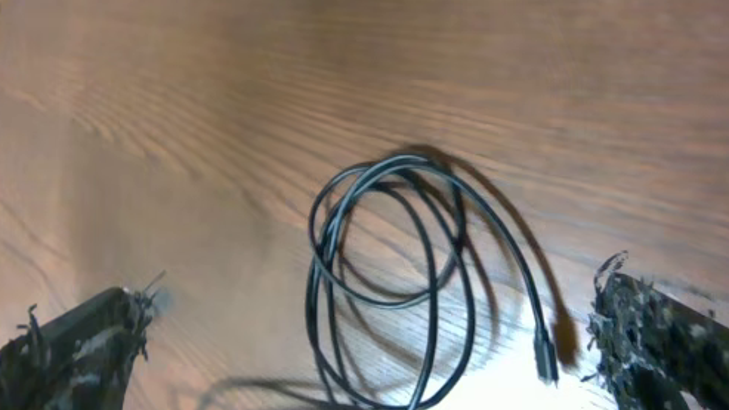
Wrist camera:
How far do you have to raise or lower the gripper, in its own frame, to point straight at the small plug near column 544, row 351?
Down by 131 millimeters.
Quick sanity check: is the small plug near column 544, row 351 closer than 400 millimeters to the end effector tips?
Yep.
